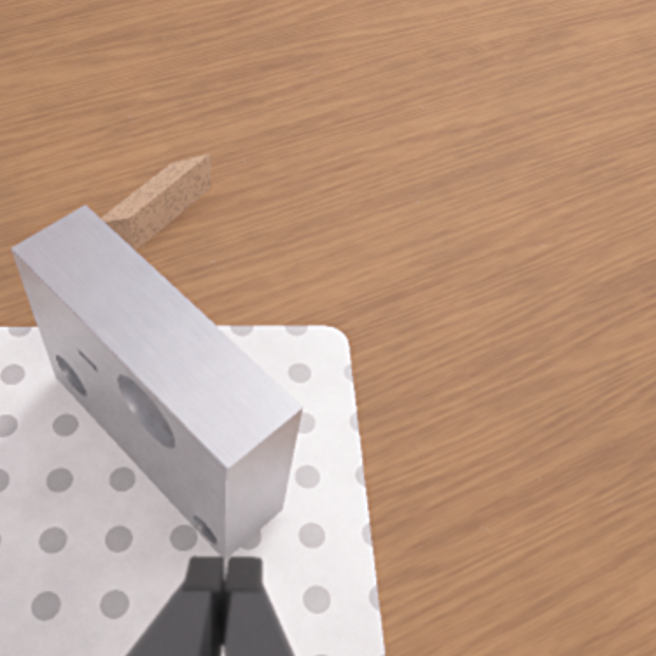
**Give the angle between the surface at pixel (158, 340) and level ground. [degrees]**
0 degrees

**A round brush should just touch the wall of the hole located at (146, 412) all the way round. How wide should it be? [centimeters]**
4.3 centimeters

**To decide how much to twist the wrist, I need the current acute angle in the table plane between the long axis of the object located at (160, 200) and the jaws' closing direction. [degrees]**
52 degrees

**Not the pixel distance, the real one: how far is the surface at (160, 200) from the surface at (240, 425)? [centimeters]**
24.5 centimeters

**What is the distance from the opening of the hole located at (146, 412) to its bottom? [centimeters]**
0.7 centimeters

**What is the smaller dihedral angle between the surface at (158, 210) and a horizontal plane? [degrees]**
89 degrees

